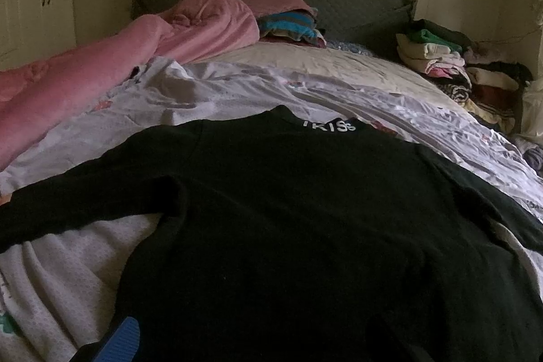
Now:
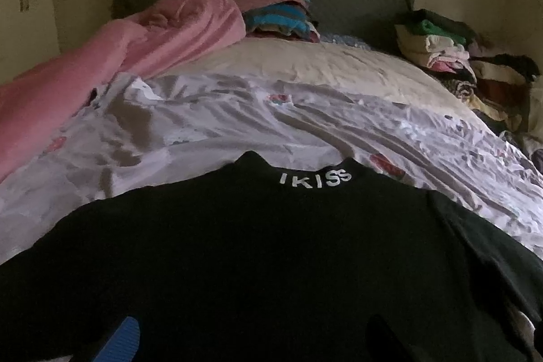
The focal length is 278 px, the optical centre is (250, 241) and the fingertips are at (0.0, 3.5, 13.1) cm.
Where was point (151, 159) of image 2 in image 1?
[203, 106]
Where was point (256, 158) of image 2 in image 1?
[286, 110]
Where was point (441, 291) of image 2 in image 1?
[431, 200]
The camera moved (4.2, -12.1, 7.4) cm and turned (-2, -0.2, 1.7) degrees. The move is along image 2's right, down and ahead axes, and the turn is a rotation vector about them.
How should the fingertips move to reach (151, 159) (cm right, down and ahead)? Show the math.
In image 1: (203, 106)
Lens distortion: too large to triangulate
Estimated depth ≈ 31.3 cm
Right of the camera ≈ -11.9 cm
Down from the camera ≈ -10.0 cm
Offset = (right, down, depth) - fingertips = (-11.9, -10.0, 31.3) - (0.0, 3.5, 13.1) = (-11.9, -13.5, 18.2) cm
If I closed now, would that point be between the fingertips? no
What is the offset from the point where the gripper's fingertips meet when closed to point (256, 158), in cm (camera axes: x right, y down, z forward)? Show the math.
In image 1: (286, 110)
Lens distortion: too large to triangulate
Estimated depth ≈ 31.0 cm
Right of the camera ≈ 0.8 cm
Down from the camera ≈ -9.5 cm
Offset = (right, down, depth) - fingertips = (0.8, -9.5, 31.0) - (0.0, 3.5, 13.1) = (0.8, -13.0, 17.9) cm
If I closed now, would that point be between the fingertips? no
